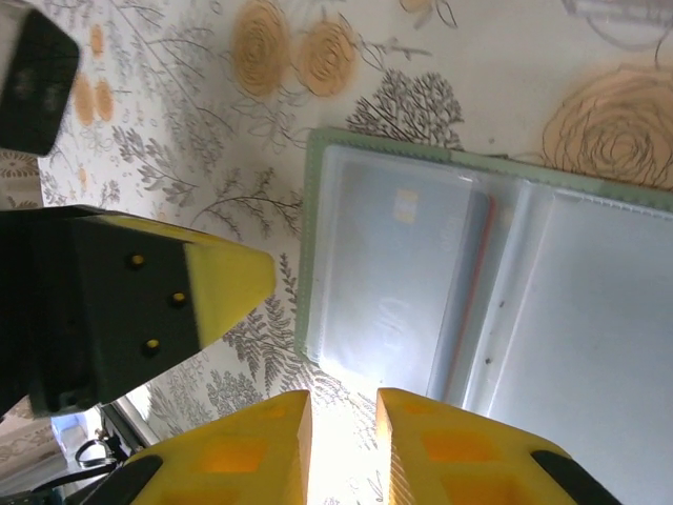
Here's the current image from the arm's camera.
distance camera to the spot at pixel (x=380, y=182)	14.0 cm.
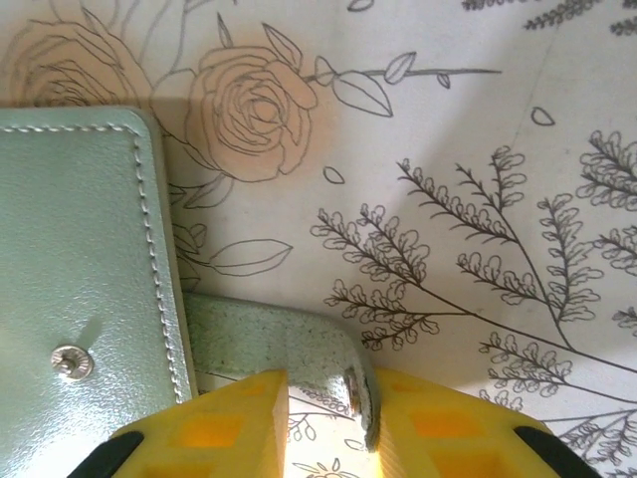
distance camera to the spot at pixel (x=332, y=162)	7.6 cm.
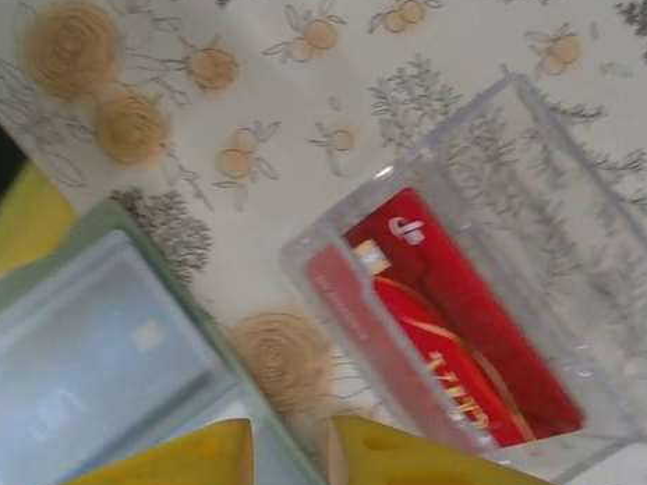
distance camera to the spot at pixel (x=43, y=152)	20.5 cm.
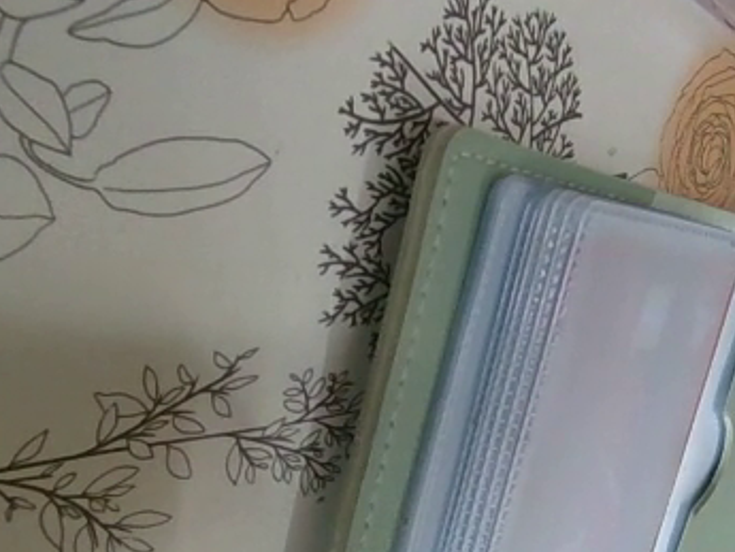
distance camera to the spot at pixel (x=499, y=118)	11.9 cm.
